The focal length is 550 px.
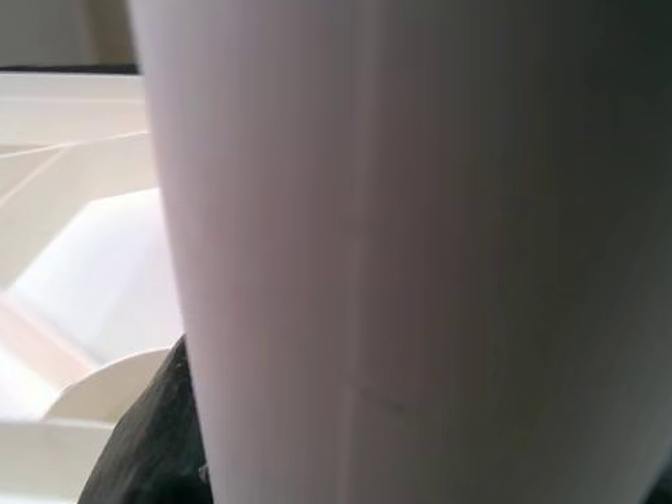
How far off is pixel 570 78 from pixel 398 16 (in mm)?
13

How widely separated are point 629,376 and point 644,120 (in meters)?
0.03

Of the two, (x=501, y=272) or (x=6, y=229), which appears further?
(x=6, y=229)

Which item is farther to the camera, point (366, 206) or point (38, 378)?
point (38, 378)

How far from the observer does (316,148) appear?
0.04 m

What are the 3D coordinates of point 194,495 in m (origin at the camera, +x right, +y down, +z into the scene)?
(-0.015, 0.026, 0.058)

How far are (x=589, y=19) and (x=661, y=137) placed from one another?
0.01m

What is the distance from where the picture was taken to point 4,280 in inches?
8.15

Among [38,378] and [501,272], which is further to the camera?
[38,378]

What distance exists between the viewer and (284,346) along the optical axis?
0.05 metres

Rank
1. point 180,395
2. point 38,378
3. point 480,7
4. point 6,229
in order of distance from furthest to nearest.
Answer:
1. point 6,229
2. point 38,378
3. point 180,395
4. point 480,7

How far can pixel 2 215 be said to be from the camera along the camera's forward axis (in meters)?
0.25

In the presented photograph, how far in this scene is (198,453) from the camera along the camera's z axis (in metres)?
0.06

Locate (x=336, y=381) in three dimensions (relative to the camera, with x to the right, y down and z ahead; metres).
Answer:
(0.000, 0.012, 0.050)

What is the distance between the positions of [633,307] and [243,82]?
0.04 meters

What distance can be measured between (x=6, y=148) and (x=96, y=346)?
190 mm

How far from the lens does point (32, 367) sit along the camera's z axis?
0.569ft

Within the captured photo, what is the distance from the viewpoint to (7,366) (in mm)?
178

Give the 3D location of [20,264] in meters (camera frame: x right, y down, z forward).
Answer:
(-0.132, 0.005, 0.222)

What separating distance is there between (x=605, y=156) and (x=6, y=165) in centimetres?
29.5

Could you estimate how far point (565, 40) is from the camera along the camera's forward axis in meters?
0.04

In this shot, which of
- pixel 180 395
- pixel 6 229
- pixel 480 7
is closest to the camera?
pixel 480 7

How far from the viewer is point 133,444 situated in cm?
6.1
